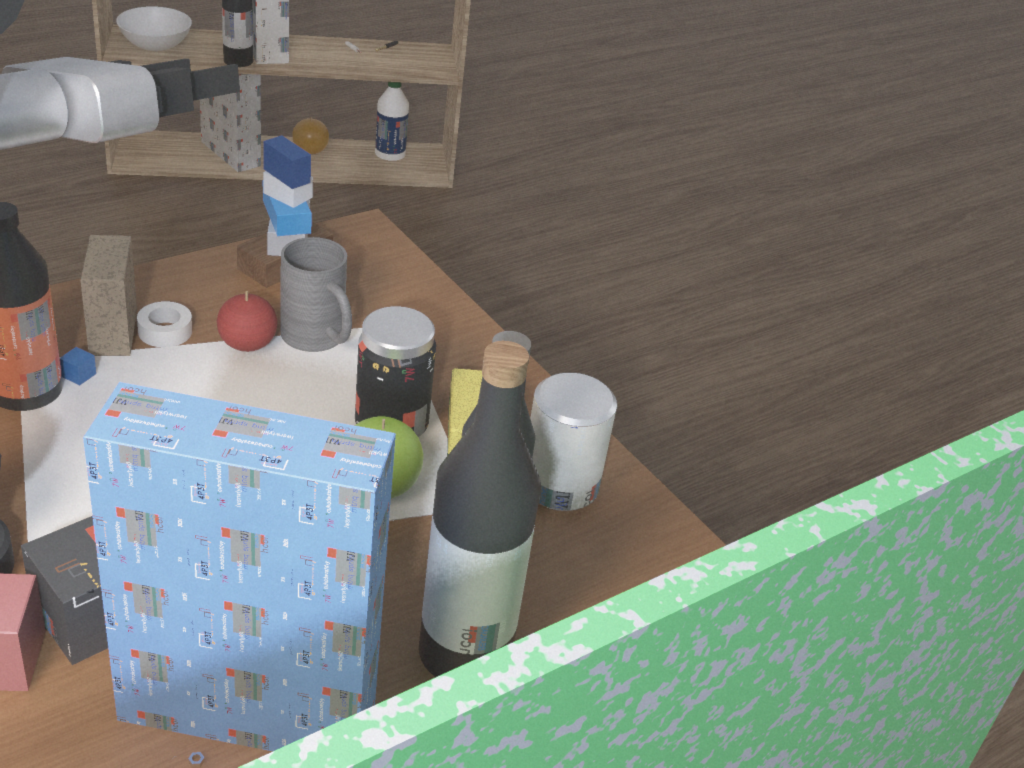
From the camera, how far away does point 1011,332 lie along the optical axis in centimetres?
262.6

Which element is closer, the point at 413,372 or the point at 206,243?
the point at 413,372

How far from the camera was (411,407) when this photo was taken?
3.924 ft

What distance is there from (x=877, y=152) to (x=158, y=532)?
107.53 inches

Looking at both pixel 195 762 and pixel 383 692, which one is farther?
pixel 383 692

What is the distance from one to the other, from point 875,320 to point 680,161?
27.08 inches

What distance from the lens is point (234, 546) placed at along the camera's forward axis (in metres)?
0.817

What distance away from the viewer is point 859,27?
3862 mm

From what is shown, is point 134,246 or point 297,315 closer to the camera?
point 297,315

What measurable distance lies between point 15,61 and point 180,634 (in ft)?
8.411

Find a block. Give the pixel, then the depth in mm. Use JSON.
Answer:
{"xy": [287, 162], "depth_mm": 1344}

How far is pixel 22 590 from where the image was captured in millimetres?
950

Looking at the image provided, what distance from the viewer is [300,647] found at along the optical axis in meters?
0.867

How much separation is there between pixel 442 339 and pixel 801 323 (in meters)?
1.364

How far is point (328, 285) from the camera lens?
127.6cm

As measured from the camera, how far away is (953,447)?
67.4 centimetres

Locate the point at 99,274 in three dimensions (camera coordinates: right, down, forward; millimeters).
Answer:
(-396, -105, 1230)

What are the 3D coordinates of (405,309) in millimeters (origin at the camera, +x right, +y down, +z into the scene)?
(-99, -70, 1198)
